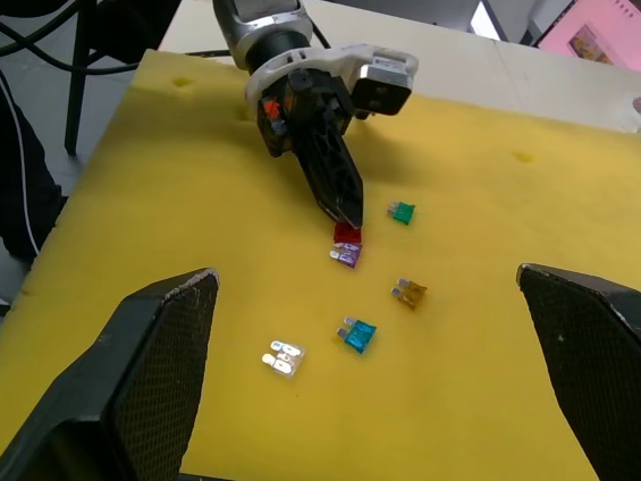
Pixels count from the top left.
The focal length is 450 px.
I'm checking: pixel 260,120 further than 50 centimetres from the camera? Nope
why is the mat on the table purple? it's actually yellow
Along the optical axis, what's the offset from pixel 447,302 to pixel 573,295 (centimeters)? -20
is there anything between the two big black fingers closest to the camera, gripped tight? no, they're open and not gripping anything
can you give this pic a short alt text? a robot arm reaches toward small colorful translucent pieces scattered on a table, seen from between two black gripper fingers.
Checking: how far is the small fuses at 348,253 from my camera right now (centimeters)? 29
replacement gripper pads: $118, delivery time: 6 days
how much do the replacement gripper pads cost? the replacement gripper pads cost $118.
